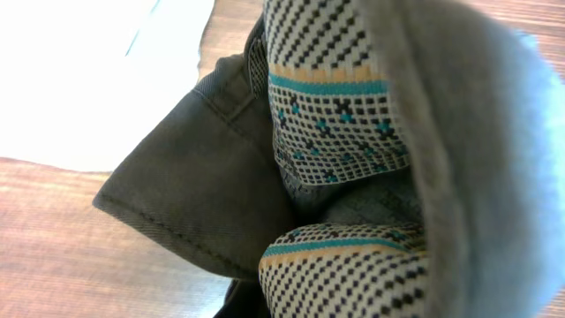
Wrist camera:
<question>Say whether the spot at pixel (x=232, y=51) is located less than 100mm from the camera that shot this. (Y/N)</question>
<answer>N</answer>
<question>Of the two, the spot at pixel (x=190, y=289) and the spot at pixel (x=171, y=18), which one is farther back? Use a full sentence.</question>
<answer>Seen from the camera, of the spot at pixel (x=190, y=289) and the spot at pixel (x=171, y=18) the further one is the spot at pixel (x=190, y=289).</answer>
<question>So how far is the spot at pixel (x=190, y=289) from the spot at pixel (x=115, y=282) (millimeters)? Use a full sentence.</question>
<answer>Measured point to point, the spot at pixel (x=190, y=289) and the spot at pixel (x=115, y=282) are 80mm apart.</answer>
<question>For the log: distance between the spot at pixel (x=232, y=51) and the spot at pixel (x=66, y=291) (millimeters)? Use a full sentence.</question>
<answer>As the crow flies, the spot at pixel (x=232, y=51) to the spot at pixel (x=66, y=291) is 311mm.</answer>
<question>How far from the camera would you say the spot at pixel (x=115, y=282) is (millimeters)? Use a full sentence.</question>
<answer>The camera sees the spot at pixel (x=115, y=282) at a depth of 306mm.</answer>
<question>Distance between the spot at pixel (x=135, y=291) and the spot at pixel (x=171, y=18) please
Give it in millimeters. Use a full sentence.</question>
<answer>From the spot at pixel (x=135, y=291) to the spot at pixel (x=171, y=18) it is 280mm.</answer>
<question>Say which is more distant from the camera: the spot at pixel (x=135, y=291) or the spot at pixel (x=102, y=137). Use a full sentence.</question>
<answer>Between the spot at pixel (x=135, y=291) and the spot at pixel (x=102, y=137), the one lying at greater depth is the spot at pixel (x=135, y=291).</answer>
<question>What's the range from the camera to the spot at pixel (x=66, y=291) (millimeters)? Use a full sentence.</question>
<answer>Seen from the camera, the spot at pixel (x=66, y=291) lies at a depth of 303mm.</answer>
